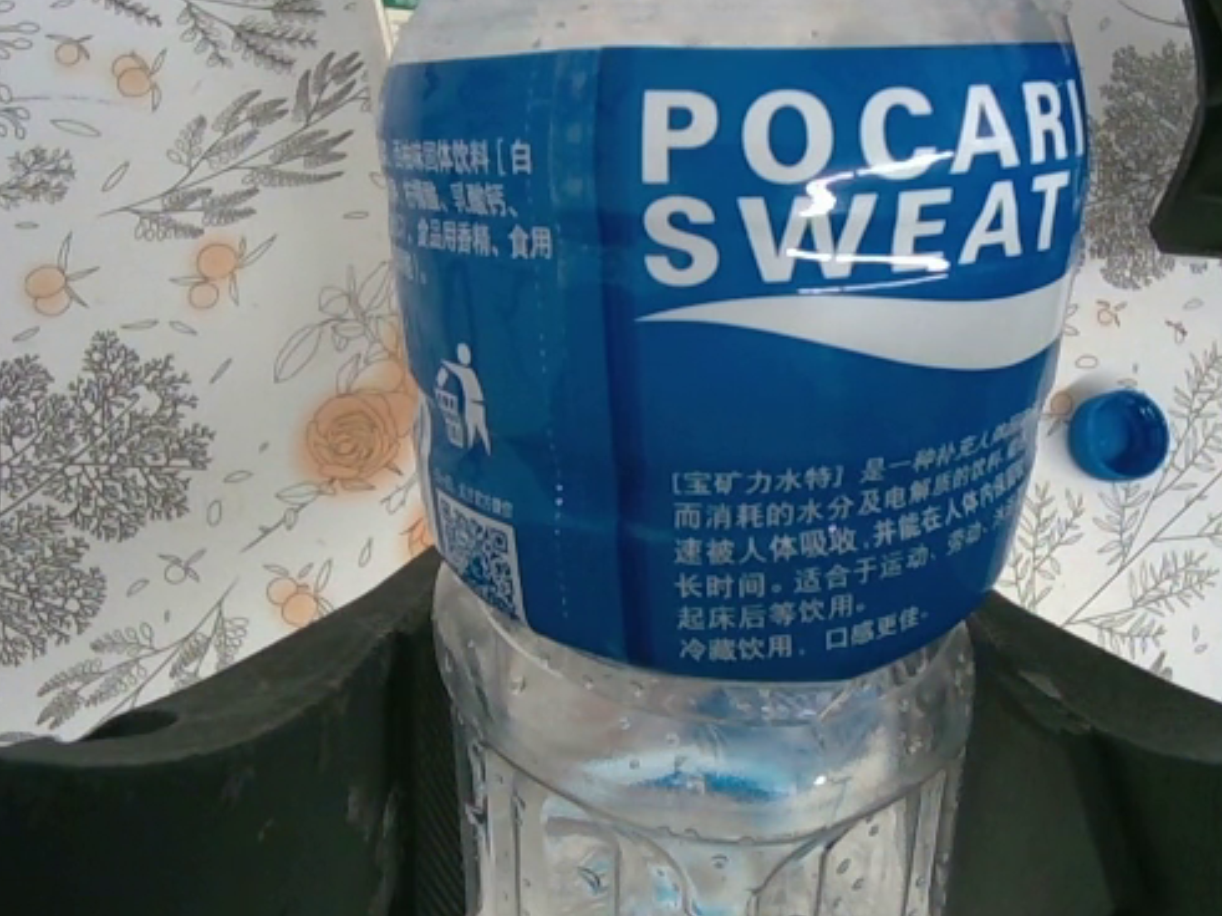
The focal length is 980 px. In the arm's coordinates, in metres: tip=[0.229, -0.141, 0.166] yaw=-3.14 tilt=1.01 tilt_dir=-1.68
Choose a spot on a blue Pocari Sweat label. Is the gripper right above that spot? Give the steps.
Blue Pocari Sweat label: at (735, 344)
Spot straight below the gripper: (695, 542)
Gap right in the picture ≈ -0.011 m, ignoring height (the point only appears right of the landing spot because of the viewpoint)
Gap up in the picture ≈ 0.013 m
Picture right, in the arm's axes = (cos(yaw), sin(yaw)) = (cos(-3.14), sin(-3.14)) = (-1.000, -0.002)
Picture up, in the arm's axes = (-sin(yaw), cos(yaw)) = (0.002, -1.000)
Move = gap right × picture right + gap up × picture up = -0.011 × (-1.000, -0.002) + 0.013 × (0.002, -1.000) = (0.011, -0.013) m
Goal = tip + move = (0.229, -0.141) + (0.011, -0.013) = (0.240, -0.154) m
Distance to move = √(0.011² + (-0.013)²) = 0.017 m
Lined up (within 0.02 m)? 0.017 < 0.02, so yes
